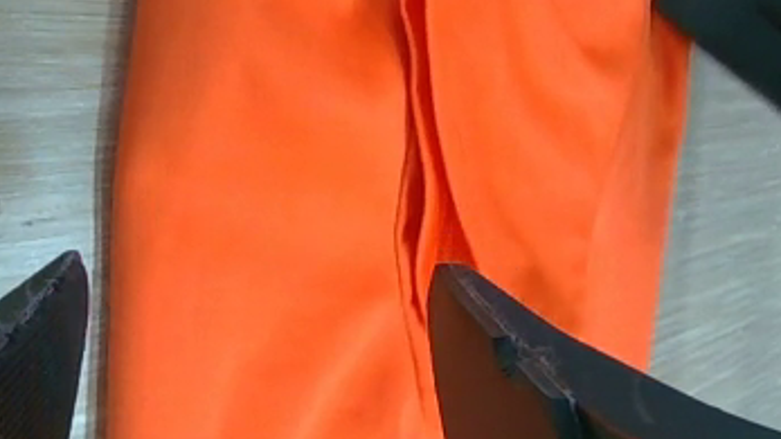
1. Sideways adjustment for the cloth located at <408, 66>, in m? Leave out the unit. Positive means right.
0.04
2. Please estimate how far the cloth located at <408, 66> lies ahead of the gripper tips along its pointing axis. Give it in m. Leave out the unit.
0.10
